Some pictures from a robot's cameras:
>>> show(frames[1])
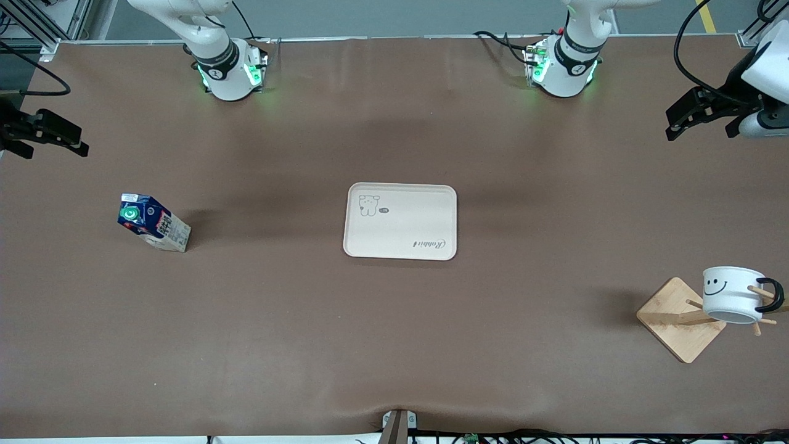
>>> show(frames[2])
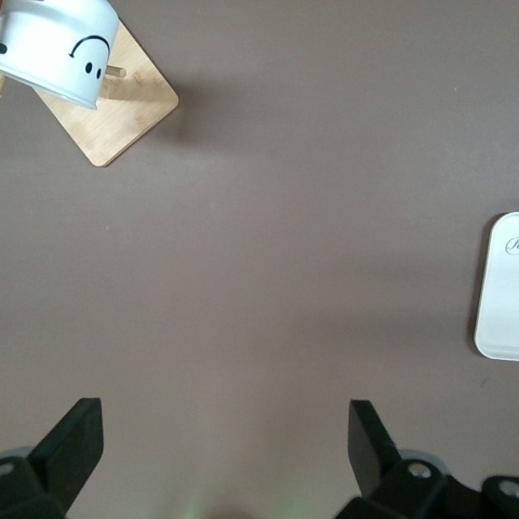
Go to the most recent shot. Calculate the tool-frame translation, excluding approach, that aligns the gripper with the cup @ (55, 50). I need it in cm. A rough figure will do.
Left: 15 cm, then up: 22 cm.
